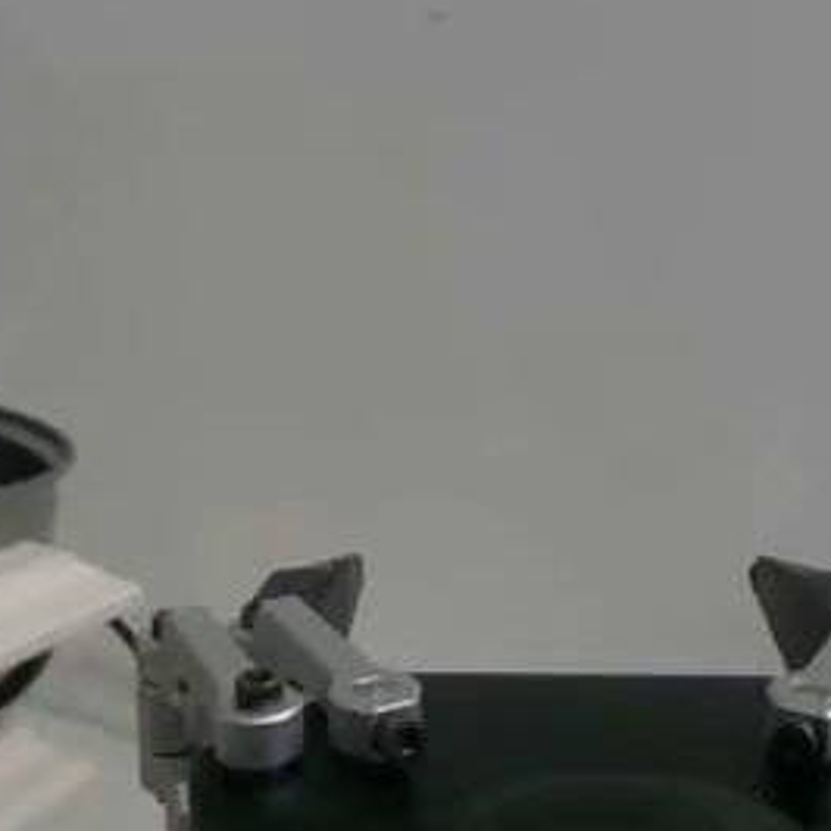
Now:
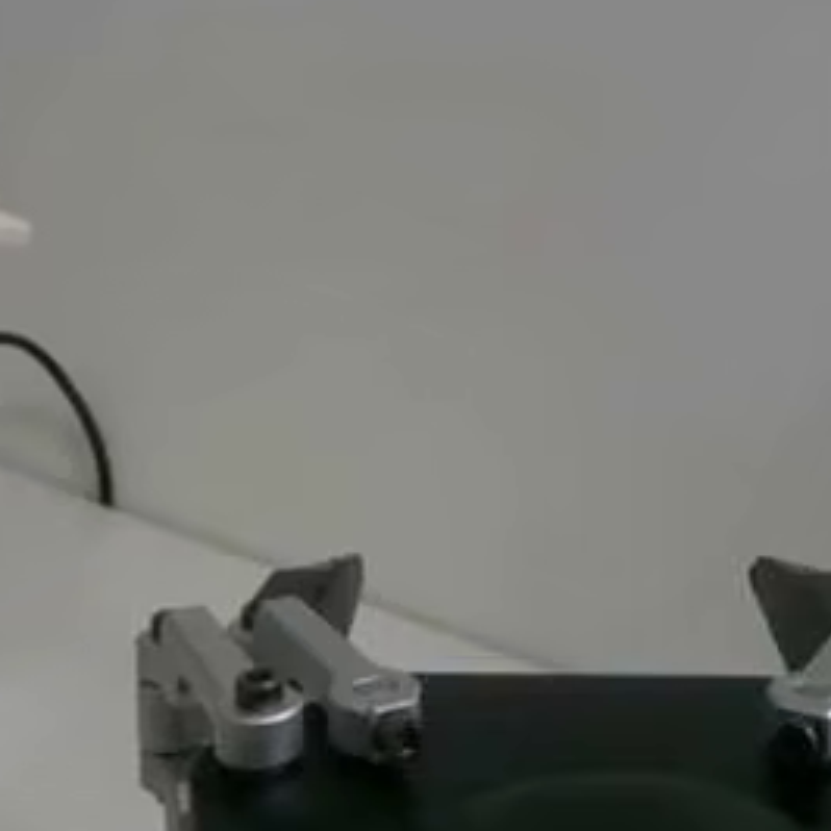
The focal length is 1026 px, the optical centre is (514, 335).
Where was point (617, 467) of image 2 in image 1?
[650, 662]
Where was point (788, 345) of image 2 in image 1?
[792, 534]
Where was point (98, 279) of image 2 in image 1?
[148, 533]
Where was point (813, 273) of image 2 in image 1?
[805, 466]
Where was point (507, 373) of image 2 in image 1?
[538, 585]
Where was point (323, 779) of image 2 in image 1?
on the gripper
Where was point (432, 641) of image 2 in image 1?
out of view
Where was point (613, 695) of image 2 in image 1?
on the gripper
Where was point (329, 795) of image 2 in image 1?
on the gripper
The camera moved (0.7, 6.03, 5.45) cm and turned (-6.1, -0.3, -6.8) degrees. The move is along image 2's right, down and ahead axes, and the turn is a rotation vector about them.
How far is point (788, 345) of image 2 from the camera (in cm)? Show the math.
In image 1: (792, 534)
Lens distortion: small
With the camera's turn undone = (792, 534) rotated by (6.1, 0.3, 6.8) degrees = (774, 454)
Disparity in y = 454 - 345 = 109 px
Pixels from centre = 454 - 335 = 119 px
Depth = (focal length · move down - pixels from centre · move ahead) / disparity = (1026 · 6.03 - 119 · 5.45) / 109 = (6186.78 - 648.55) / 109 = 5538.23 / 109 = 50.8 cm
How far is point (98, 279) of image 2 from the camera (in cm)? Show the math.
In image 1: (148, 533)
Lens distortion: small
With the camera's turn undone = (148, 533) rotated by (6.1, 0.3, 6.8) degrees = (144, 378)
Disparity in y = 378 - 279 = 99 px
Pixels from centre = 378 - 335 = 43 px
Depth = (focal length · move down - pixels from centre · move ahead) / disparity = (1026 · 6.03 - 43 · 5.45) / 99 = (6186.78 - 234.35) / 99 = 5952.43 / 99 = 60.1 cm
